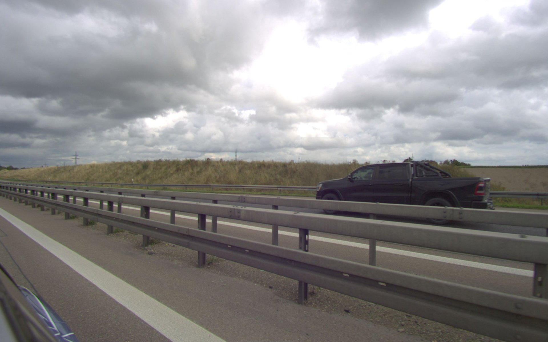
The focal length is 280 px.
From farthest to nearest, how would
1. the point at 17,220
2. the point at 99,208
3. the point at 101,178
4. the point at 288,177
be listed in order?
1. the point at 101,178
2. the point at 288,177
3. the point at 99,208
4. the point at 17,220

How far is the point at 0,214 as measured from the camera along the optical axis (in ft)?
39.3

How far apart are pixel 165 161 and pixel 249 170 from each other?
94.0 ft

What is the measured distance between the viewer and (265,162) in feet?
144

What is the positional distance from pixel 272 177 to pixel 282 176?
144 centimetres

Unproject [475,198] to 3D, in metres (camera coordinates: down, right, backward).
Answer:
(0.78, 5.72, -7.91)

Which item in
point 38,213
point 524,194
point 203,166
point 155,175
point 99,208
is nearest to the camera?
point 524,194

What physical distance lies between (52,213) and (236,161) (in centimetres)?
3698

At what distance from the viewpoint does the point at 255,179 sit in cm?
4088

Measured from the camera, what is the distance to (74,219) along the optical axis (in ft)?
32.5

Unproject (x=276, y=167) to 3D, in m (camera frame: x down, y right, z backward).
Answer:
(-0.42, 1.05, -42.47)

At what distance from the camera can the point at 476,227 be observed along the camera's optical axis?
2158mm

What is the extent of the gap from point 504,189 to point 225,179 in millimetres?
39395

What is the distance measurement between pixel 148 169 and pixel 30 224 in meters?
57.4

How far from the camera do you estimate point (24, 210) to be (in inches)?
522

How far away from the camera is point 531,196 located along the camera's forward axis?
7.15 metres

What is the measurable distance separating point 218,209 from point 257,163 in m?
33.1

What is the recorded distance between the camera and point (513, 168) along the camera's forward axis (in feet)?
24.8

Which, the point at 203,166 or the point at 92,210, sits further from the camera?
the point at 203,166

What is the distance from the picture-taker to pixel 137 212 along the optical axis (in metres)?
12.0

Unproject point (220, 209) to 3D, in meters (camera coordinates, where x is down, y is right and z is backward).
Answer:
(1.78, -2.28, -13.26)

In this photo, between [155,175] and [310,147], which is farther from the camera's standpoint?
[155,175]

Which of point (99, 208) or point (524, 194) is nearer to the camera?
point (524, 194)
